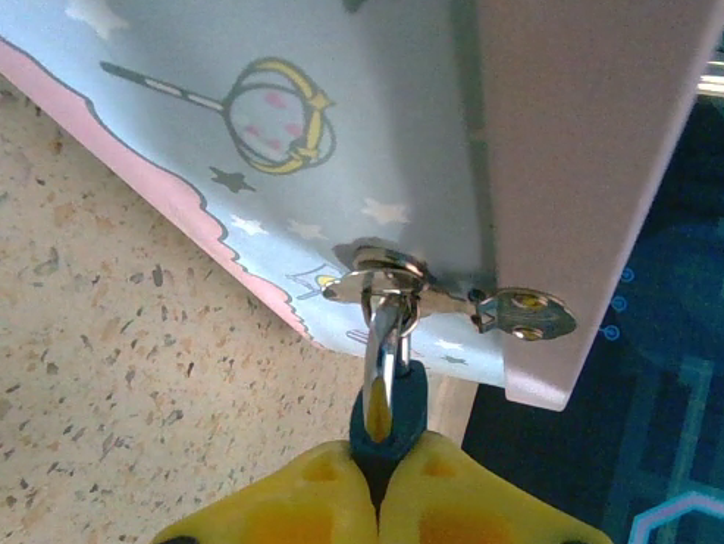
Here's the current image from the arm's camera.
The point at 165,541 closer than the padlock at pixel 386,421? Reply YES or NO. -> YES
what is distance of the hasp at pixel 385,271 to the camera
(in centimeters) -> 8.8 centimeters
Range to the shackle at pixel 381,340 (centimeters)? -> 8.4 centimeters
Is the gap between the camera and the point at 699,506 smaller than 120 centimeters? Reply YES or NO. -> YES
whether the point at 632,277 is farther from the viewer than the point at 171,143
Reply YES or NO. -> YES
closer one? the point at 203,125 / the point at 194,472 -> The point at 203,125
How far is the point at 466,527 from me, looking through this camera (centimeters)? -> 7.1 centimeters
